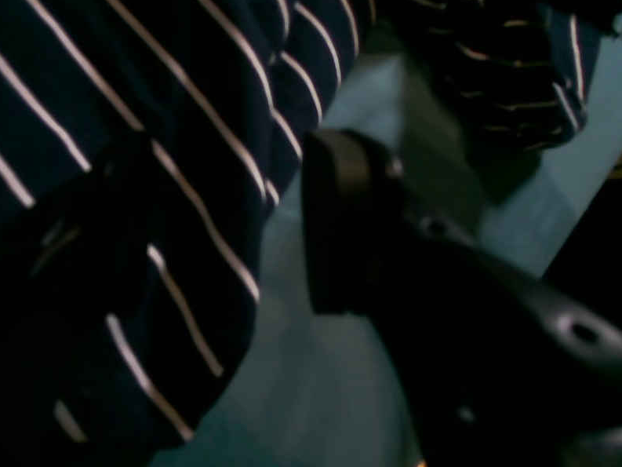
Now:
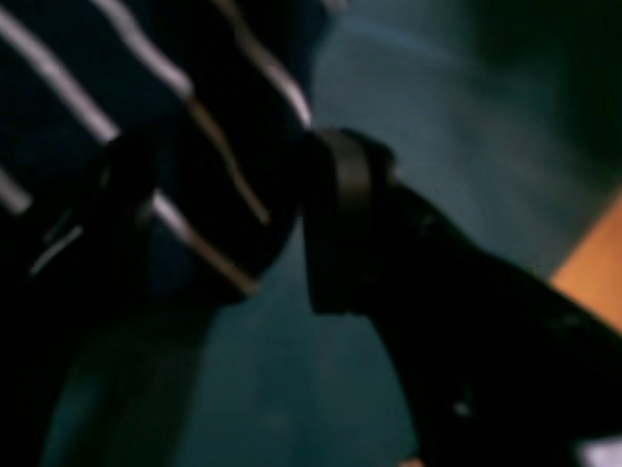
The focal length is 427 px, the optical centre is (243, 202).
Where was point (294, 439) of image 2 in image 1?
out of view
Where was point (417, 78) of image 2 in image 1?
hidden
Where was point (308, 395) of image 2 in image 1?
out of view
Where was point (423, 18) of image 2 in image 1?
hidden
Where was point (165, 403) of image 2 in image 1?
out of view
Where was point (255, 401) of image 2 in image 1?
out of view
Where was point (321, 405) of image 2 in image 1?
out of view
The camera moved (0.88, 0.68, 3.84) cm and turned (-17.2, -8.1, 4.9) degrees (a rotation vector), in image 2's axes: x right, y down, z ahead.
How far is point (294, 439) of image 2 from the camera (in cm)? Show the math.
In image 1: out of view, so can't triangulate
Estimated depth ≈ 15.7 cm
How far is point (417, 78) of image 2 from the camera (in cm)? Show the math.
In image 1: hidden, so can't triangulate
Estimated depth ≈ 17.4 cm
